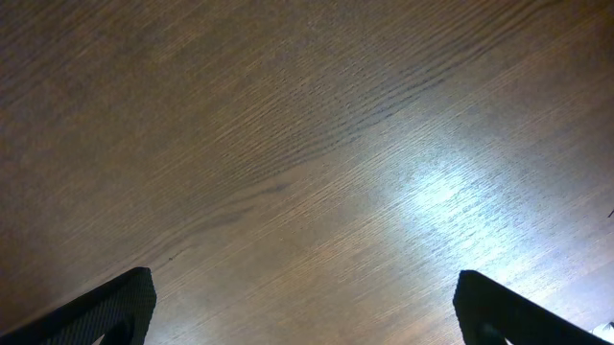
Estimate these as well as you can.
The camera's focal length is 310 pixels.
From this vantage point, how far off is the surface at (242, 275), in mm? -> about 295 mm
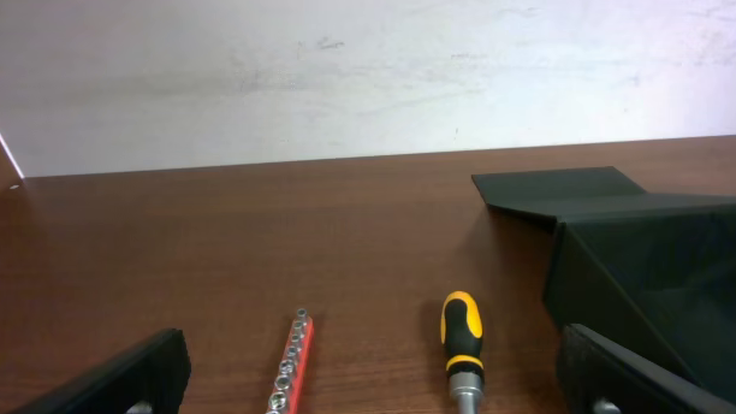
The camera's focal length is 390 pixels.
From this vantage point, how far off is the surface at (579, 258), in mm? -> about 274 mm
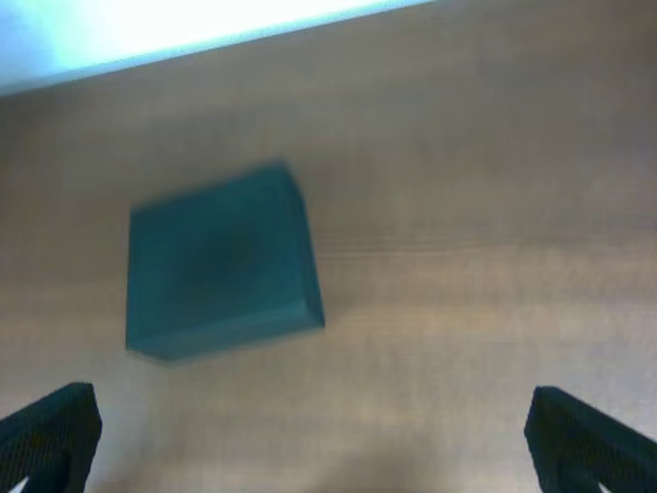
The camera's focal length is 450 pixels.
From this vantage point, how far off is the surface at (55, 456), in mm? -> about 78 mm
